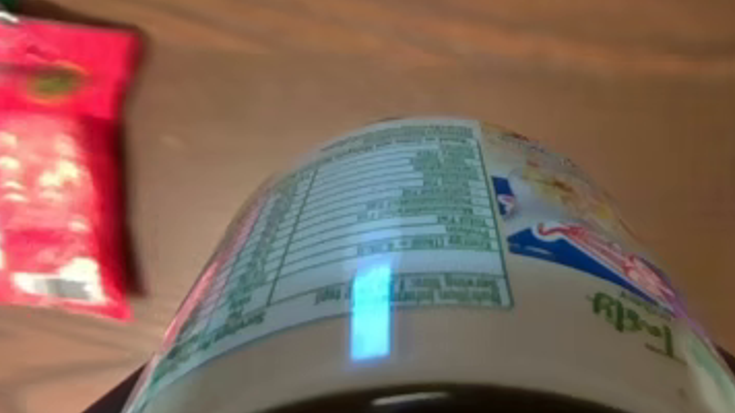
Distance between the surface at 116,151 and the surface at 593,108 please
(in centimetres) Format: JSON
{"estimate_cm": 26.4}
hey which is further back, the surface at 69,319 or the surface at 593,108
Format: JSON
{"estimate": "surface at 69,319"}
The surface at 221,54 is how far from the camera, in centimetres? Format: JSON
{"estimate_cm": 36.7}
What's the as-the-crow-flies distance from the surface at 40,286 to the surface at 221,54, in centimetres? Format: JSON
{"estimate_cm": 15.8}
Estimate the distance between the camera and the surface at 711,21. (in centimetres) Format: JSON
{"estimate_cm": 31.8}
